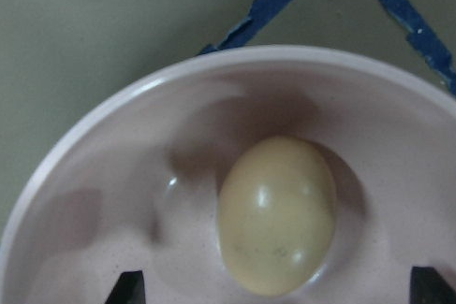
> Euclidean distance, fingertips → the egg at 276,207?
33 millimeters in a straight line.
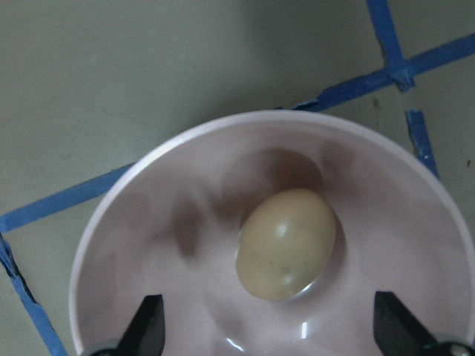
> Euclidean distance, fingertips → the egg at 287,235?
34 millimeters in a straight line.
